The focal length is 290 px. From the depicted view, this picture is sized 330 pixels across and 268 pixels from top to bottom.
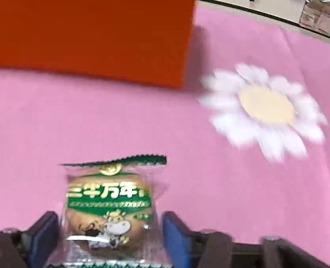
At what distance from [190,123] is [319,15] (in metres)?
1.45

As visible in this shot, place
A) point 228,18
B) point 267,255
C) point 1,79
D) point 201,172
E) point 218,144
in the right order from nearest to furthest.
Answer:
point 267,255 < point 201,172 < point 218,144 < point 1,79 < point 228,18

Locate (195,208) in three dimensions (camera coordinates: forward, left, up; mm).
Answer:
(176, -19, -45)

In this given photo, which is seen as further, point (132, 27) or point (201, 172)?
point (132, 27)

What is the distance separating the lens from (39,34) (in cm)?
22.8

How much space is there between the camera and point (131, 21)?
0.711 ft

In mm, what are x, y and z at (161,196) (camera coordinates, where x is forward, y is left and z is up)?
(180, 2, -38)

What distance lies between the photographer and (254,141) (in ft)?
0.75

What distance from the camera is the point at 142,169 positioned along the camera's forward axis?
14.2 cm

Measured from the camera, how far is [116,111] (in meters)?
0.23

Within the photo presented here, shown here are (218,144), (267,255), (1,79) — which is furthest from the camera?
(1,79)

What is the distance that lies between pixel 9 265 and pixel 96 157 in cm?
13.0

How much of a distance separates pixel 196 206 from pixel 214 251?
95 mm

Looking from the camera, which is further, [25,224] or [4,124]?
[4,124]

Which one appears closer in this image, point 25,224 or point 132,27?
point 25,224

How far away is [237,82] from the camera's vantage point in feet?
0.95

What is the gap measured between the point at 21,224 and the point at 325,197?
211 millimetres

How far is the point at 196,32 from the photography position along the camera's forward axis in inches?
14.31

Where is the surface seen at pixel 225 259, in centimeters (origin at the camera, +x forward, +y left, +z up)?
(7.9, -1.8, -3.6)

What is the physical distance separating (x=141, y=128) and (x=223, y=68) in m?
0.13

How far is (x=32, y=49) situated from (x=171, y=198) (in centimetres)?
18.0

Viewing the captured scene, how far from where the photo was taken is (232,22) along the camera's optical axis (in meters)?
0.41

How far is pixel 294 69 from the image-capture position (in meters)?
0.33
